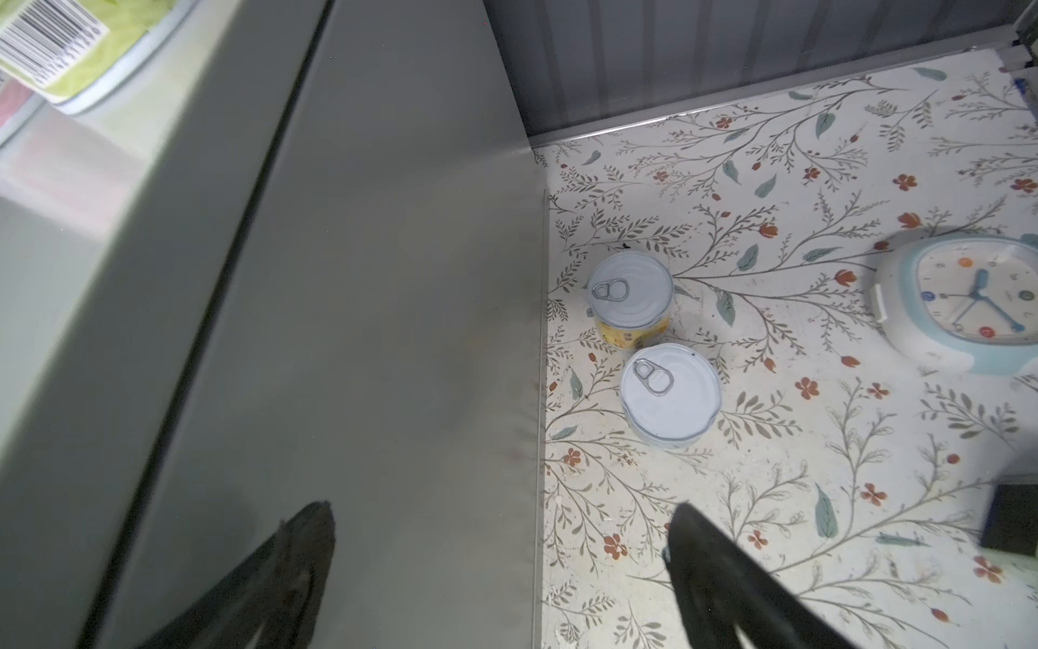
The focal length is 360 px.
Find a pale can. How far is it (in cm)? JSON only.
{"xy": [671, 393], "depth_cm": 29.1}
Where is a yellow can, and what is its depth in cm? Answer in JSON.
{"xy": [630, 295], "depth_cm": 33.3}
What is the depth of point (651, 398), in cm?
29.5
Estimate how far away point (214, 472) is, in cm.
8.3
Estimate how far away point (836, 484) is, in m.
0.282
